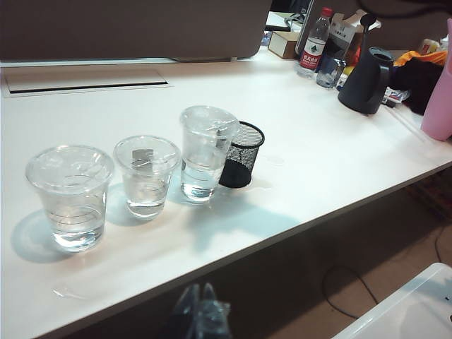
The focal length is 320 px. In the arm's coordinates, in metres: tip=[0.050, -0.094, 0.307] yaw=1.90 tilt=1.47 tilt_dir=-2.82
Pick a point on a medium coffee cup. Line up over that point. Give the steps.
Medium coffee cup: at (70, 195)
Spot straight below the gripper: below the picture
Error right in the picture ~ -0.152 m
Error up in the picture ~ 0.226 m
Picture right, in the arm's axes = (cos(yaw), sin(yaw)) = (cos(1.90), sin(1.90)) = (-0.323, 0.946)
Picture up, in the arm's axes = (-sin(yaw), cos(yaw)) = (-0.946, -0.323)
Move = error right * picture right + error up * picture up = -0.152 * (-0.323, 0.946) + 0.226 * (-0.946, -0.323) = (-0.165, -0.217) m
New position = tip + move = (0.050, -0.094) + (-0.165, -0.217) = (-0.115, -0.311) m
Length of the move = sqrt((-0.165)**2 + (-0.217)**2) = 0.273 m
Lined up to begin with (within 0.02 m)? 0.273 >= 0.02, so no
